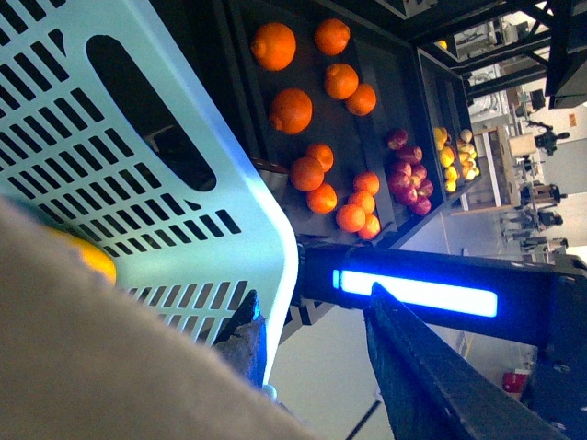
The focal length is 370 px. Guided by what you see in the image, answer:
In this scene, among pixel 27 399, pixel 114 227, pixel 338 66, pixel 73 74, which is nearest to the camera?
pixel 27 399

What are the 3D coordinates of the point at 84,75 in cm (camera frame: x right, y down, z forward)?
(-12.0, -8.3, 21.0)

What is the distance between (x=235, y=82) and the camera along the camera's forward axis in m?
0.63

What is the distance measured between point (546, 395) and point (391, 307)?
21.5cm

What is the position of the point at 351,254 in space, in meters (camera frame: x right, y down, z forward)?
(0.050, 0.029, 0.314)

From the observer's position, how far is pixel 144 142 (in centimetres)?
23.7

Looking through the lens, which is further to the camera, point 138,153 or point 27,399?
point 138,153

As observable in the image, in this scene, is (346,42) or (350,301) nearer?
(350,301)

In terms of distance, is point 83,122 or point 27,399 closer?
point 27,399

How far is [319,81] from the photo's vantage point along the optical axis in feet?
2.94

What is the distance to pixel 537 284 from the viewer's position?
0.23 meters

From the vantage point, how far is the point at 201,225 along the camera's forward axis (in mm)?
262

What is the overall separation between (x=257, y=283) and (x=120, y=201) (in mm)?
122

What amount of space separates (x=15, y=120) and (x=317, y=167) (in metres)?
0.59

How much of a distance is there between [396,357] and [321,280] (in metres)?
0.25

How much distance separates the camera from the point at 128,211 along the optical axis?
10.83 inches

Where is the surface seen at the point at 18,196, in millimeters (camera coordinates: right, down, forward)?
(-215, -18, 285)

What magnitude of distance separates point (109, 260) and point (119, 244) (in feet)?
0.07

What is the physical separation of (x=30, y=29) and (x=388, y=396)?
24.7cm

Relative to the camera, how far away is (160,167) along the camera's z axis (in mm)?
244

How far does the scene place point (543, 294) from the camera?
23.1cm

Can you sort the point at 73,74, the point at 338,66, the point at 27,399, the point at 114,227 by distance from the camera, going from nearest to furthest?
the point at 27,399, the point at 73,74, the point at 114,227, the point at 338,66

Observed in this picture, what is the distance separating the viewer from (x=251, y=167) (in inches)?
9.02
